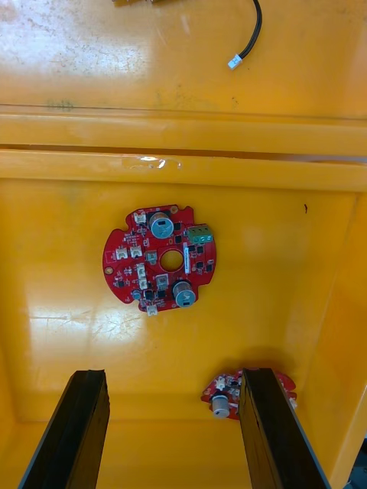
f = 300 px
Before I pick it up, is the round red circuit board seen at column 133, row 263 wider than 56 millimetres? Yes.
